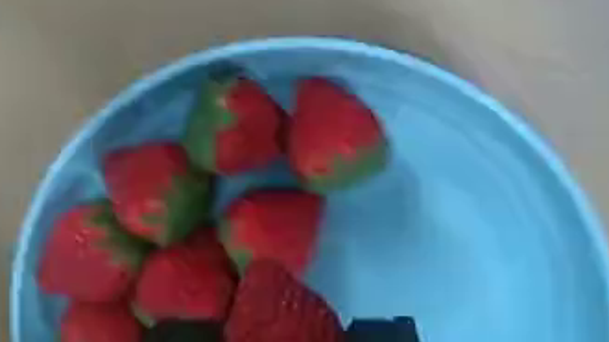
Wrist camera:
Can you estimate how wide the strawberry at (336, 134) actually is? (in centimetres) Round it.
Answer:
approx. 3 cm
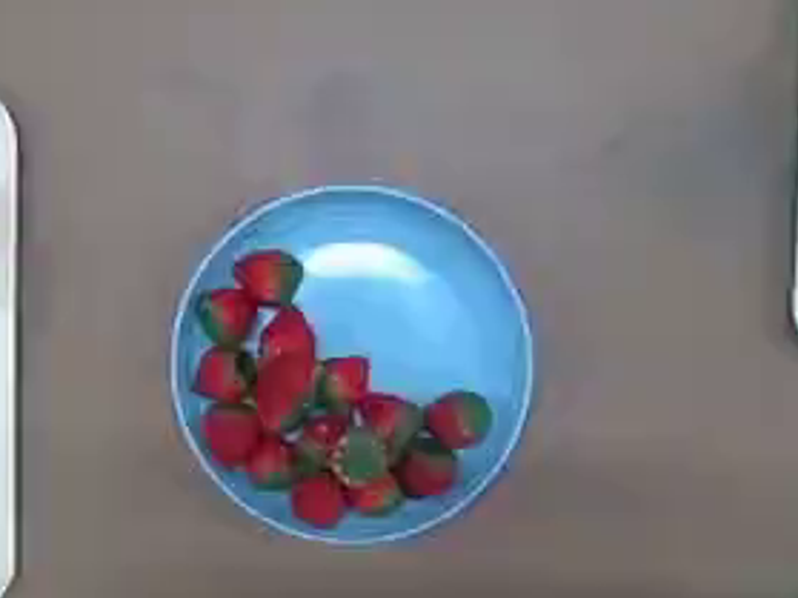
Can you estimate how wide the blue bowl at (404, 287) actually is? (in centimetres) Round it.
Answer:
approx. 20 cm
